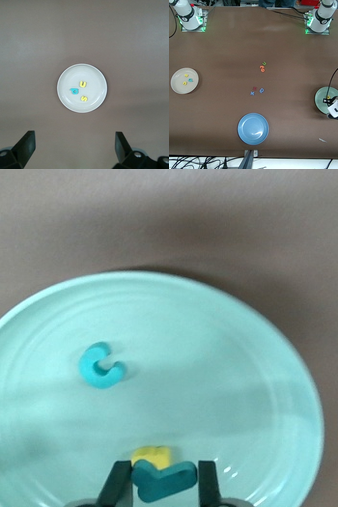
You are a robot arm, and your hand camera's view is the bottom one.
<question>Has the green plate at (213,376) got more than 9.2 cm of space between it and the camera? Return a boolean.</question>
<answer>true</answer>
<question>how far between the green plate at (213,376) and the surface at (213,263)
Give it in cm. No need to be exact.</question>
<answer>around 6 cm</answer>
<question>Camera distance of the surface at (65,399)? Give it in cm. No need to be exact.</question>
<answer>around 22 cm</answer>
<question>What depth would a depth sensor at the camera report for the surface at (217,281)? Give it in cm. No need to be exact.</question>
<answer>around 19 cm</answer>
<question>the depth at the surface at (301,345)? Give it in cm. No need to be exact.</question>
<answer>around 20 cm</answer>
